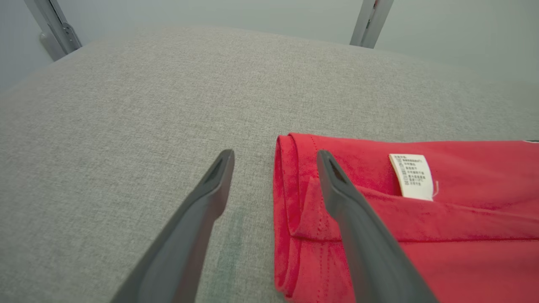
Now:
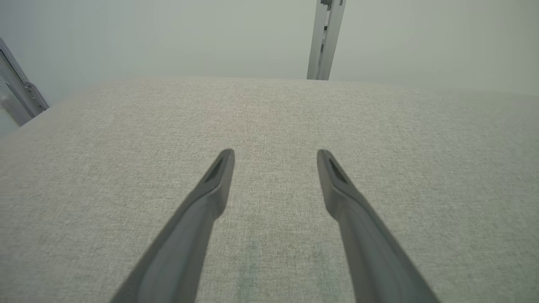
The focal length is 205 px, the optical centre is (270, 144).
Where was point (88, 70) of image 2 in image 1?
[123, 9]
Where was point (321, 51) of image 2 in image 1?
[373, 10]
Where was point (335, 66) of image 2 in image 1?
[386, 29]
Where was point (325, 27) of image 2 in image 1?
out of view
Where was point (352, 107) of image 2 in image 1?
[414, 67]
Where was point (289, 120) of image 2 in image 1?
[343, 71]
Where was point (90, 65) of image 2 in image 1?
[125, 5]
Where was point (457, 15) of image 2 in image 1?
out of view
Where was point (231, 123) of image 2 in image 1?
[278, 66]
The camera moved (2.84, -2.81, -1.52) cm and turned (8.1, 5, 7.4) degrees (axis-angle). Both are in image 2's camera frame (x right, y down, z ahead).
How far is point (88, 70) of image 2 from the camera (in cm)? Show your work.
Same point in image 1: (123, 9)
Lens distortion: too large to triangulate
Depth by eye ≈ 64.0 cm
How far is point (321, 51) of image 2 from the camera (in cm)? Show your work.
Same point in image 1: (373, 10)
Lens distortion: small
Corrected for the turn = (373, 10) rotated by (-8.1, -5, -7.4) degrees = (330, 42)
Disparity in x = 330 - 321 = 9 px, too small to triangulate
Depth by eye ≈ 64.4 cm
